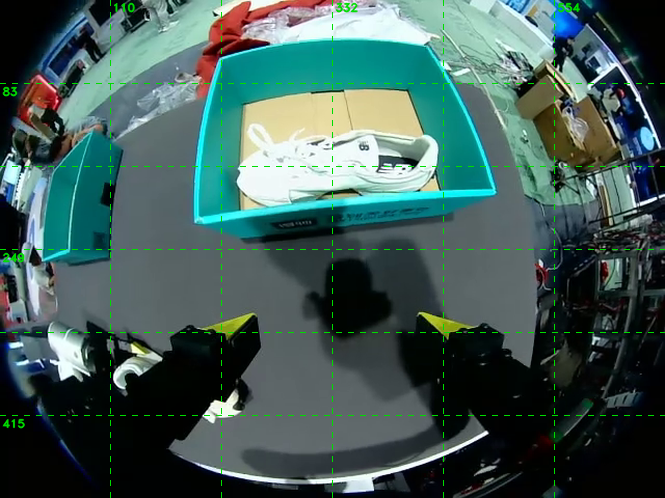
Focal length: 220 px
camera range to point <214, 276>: 0.337 m
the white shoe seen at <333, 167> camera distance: 0.252 m
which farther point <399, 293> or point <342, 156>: point <399, 293>
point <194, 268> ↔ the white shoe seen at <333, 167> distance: 0.297 m
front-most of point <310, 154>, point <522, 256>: point <310, 154>
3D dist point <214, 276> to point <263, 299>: 0.098 m
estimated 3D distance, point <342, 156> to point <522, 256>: 0.450 m
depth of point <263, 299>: 0.336 m
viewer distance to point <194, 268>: 0.337 m
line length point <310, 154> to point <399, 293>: 0.254 m
